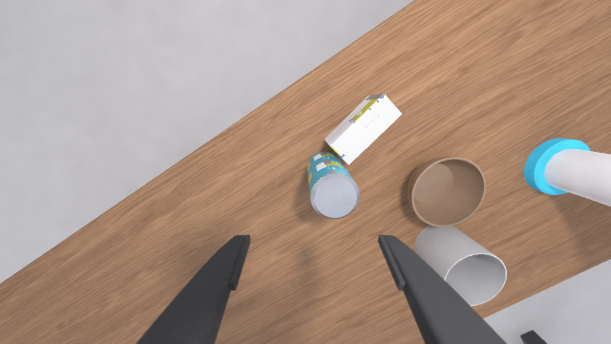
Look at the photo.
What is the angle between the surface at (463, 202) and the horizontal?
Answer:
Approximately 70°
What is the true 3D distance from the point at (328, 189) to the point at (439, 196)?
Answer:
Approximately 24.5 centimeters
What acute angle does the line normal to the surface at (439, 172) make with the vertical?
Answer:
Approximately 0°
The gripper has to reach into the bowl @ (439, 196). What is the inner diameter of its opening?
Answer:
Approximately 10.2 centimeters
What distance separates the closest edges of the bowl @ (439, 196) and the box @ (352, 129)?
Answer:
Approximately 8.8 centimeters
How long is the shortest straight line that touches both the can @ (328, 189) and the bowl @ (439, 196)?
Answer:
Approximately 9.9 centimeters
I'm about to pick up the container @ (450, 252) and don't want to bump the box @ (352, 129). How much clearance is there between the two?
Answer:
Approximately 20.1 centimeters
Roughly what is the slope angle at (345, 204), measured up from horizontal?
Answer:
Approximately 0°
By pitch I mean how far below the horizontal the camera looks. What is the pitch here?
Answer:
Approximately 75°
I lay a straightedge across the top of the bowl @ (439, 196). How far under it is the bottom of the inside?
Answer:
Approximately 4.3 centimeters
